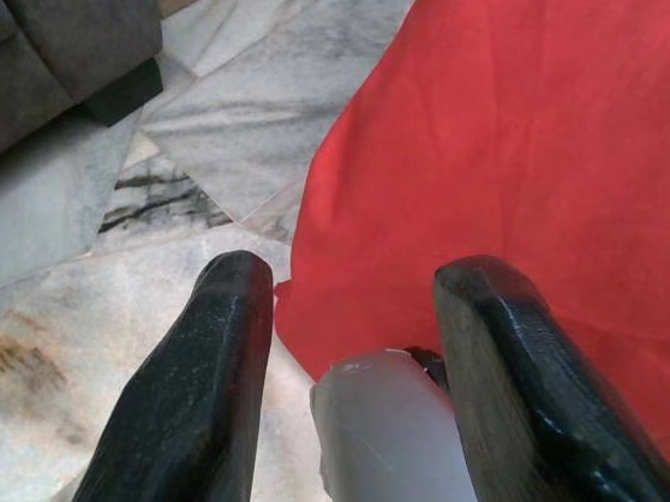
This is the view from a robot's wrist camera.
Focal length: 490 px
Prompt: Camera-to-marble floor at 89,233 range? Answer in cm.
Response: Approx. 71.6 cm.

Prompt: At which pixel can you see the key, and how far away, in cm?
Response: Not visible.

